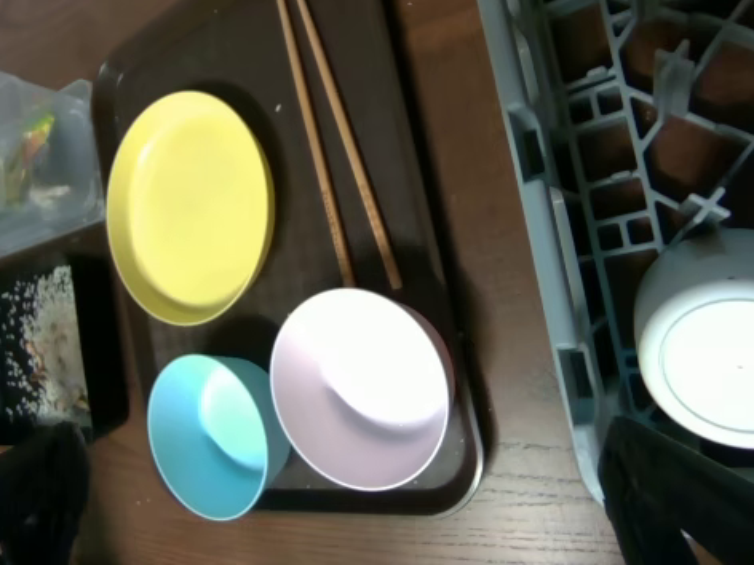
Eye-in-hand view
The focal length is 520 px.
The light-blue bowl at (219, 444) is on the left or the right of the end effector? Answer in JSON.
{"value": "left"}
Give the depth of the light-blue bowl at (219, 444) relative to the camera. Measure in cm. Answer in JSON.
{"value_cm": 42.5}
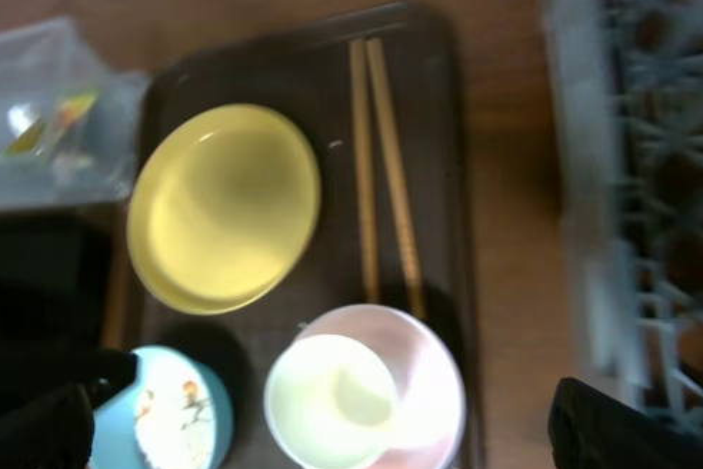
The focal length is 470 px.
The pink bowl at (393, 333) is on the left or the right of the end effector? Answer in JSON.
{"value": "right"}
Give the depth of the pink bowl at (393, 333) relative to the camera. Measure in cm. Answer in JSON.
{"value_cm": 30.0}
